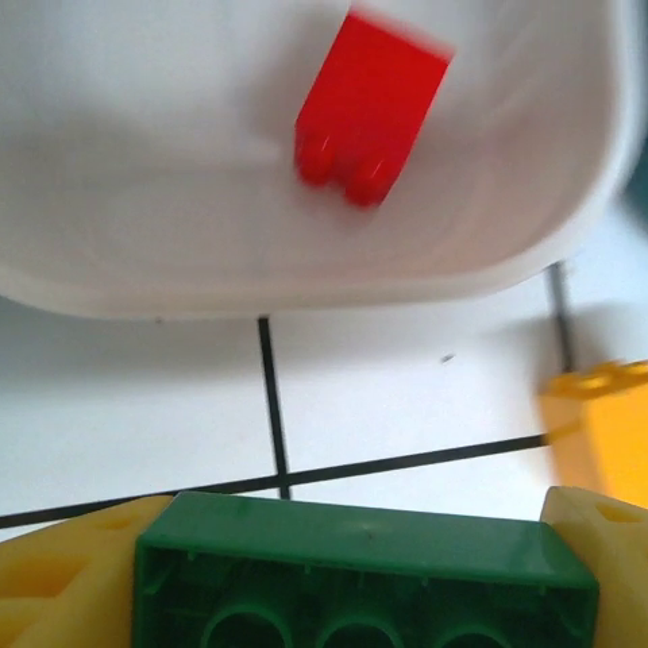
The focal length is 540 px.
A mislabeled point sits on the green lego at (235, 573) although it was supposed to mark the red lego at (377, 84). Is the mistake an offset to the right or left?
Left

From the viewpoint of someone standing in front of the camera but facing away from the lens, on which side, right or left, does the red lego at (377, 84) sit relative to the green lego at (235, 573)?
Right

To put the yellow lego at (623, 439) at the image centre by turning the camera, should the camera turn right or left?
Right

